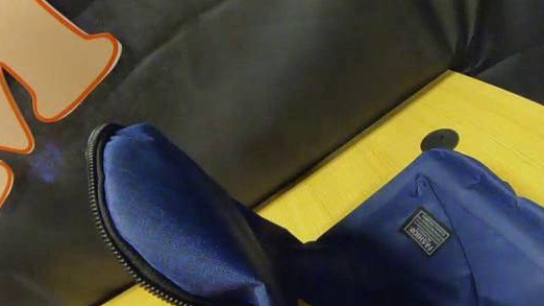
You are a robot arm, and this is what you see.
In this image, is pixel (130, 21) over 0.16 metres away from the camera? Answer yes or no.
Yes.
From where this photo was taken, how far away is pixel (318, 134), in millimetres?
Approximately 459 millimetres.
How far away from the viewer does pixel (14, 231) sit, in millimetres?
Approximately 384 millimetres.
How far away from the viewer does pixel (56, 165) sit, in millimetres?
Approximately 363 millimetres.
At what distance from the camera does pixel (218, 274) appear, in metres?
Approximately 0.103 metres.
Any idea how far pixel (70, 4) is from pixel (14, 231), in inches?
Approximately 14.9 inches.
